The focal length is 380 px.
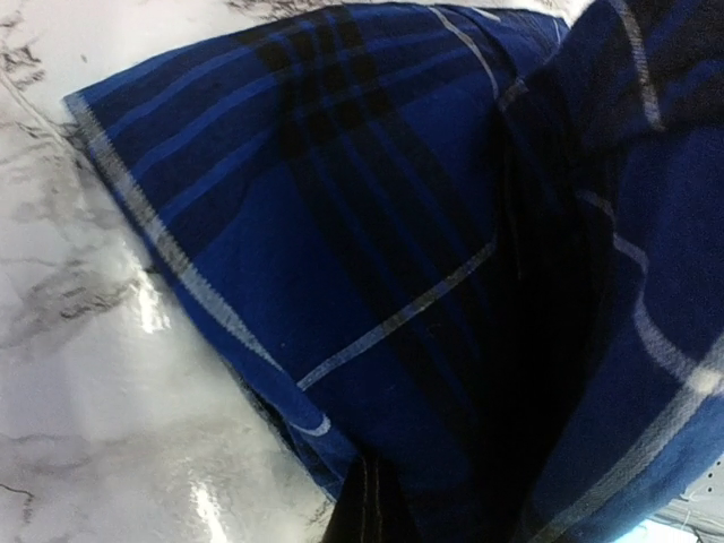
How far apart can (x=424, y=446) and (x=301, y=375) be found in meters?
0.044

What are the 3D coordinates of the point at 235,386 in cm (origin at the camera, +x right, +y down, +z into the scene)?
(-3.7, 3.0, 9.9)

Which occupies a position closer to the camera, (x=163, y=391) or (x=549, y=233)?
(x=163, y=391)

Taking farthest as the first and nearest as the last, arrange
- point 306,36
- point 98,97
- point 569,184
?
point 569,184 > point 306,36 > point 98,97

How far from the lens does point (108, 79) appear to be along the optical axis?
0.067 m

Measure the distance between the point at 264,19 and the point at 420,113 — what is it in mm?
57

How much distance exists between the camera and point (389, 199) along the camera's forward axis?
107 mm

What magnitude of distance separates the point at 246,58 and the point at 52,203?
59 mm

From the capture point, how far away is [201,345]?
0.302 ft

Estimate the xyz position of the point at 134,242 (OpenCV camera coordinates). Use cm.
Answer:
(-5.6, -0.9, 7.8)

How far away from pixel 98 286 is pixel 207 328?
2.9cm

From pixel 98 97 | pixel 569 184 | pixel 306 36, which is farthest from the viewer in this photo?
pixel 569 184

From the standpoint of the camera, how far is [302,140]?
0.097 metres

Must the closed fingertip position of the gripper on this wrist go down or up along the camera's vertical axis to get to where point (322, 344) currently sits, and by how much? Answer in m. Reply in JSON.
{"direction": "up", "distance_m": 0.036}

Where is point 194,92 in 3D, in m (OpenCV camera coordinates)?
(-0.041, -0.044, 0.076)

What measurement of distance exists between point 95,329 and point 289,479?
0.077 m

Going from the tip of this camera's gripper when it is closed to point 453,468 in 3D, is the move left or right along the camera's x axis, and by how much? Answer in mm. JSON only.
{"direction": "right", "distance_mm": 26}

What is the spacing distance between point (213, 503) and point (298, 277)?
0.074 metres

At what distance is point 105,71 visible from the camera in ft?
0.219

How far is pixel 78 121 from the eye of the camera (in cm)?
6.5

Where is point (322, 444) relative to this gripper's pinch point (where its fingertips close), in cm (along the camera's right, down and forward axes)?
(-1.4, -0.7, 0.7)

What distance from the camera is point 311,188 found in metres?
0.099

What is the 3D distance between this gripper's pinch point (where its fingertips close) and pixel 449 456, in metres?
0.029

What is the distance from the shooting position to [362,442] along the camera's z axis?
0.102 metres

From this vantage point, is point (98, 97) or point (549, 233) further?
point (549, 233)

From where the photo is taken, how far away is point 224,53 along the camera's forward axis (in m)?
0.080
